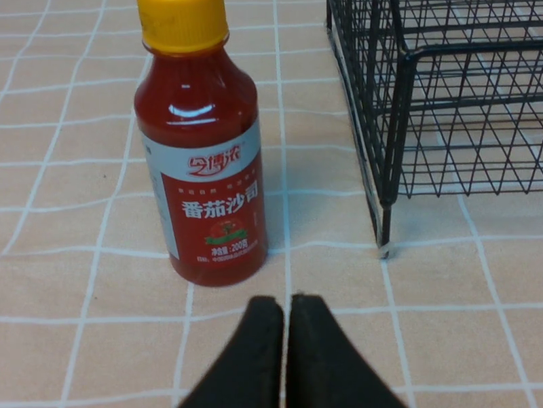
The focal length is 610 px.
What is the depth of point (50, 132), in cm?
39.9
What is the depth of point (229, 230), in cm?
27.7
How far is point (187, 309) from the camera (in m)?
0.29
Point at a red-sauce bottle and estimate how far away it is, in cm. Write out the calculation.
Position in the image: (197, 104)
Opposite edges: (136, 114), (257, 105)
Span in pixels = √((257 - 136)² + (114 - 105)²) = 121 px
True span ≈ 4.9 cm
Depth = focal length · true span / span in pixels = 610 · 4.9 / 121 = 24.7 cm
